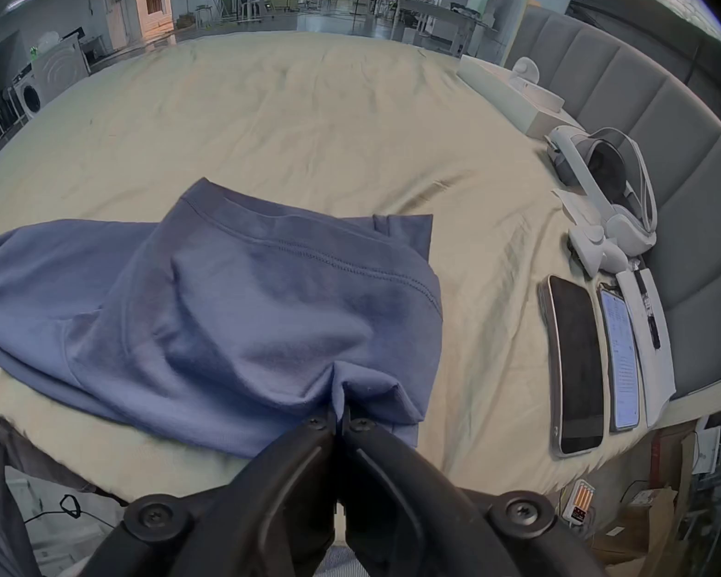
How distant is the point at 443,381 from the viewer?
0.509 feet

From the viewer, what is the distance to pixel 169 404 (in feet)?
0.37

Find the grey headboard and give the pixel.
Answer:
[686, 230]

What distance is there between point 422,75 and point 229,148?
0.46 m

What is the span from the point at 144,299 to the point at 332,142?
226mm

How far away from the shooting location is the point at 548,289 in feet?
0.68

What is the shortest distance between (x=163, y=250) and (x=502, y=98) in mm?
629

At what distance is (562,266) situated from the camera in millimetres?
231

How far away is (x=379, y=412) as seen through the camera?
0.12m

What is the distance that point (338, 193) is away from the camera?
213 mm

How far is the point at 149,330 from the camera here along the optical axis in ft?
0.40

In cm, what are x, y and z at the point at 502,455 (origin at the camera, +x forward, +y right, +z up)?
(13.7, 9.8, -11.0)

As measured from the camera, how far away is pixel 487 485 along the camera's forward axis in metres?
0.13

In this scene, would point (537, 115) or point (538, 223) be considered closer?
point (538, 223)

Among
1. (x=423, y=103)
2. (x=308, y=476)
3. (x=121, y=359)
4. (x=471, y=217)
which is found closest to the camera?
(x=308, y=476)

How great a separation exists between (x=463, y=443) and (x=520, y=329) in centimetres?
10.0

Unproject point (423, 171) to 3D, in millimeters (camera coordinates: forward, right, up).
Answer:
(250, 66, 119)

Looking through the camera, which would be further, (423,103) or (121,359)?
(423,103)
